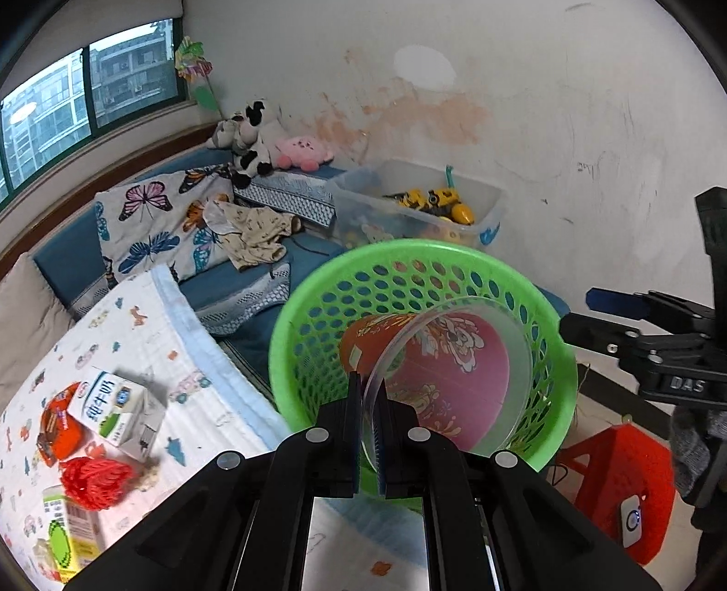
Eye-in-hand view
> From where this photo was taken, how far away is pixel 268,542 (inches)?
1.4in
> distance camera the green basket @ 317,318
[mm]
281mm
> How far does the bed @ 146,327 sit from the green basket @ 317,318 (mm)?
233mm
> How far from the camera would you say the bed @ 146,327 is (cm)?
28.5cm
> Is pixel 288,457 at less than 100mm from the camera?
Yes
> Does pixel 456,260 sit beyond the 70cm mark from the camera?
No
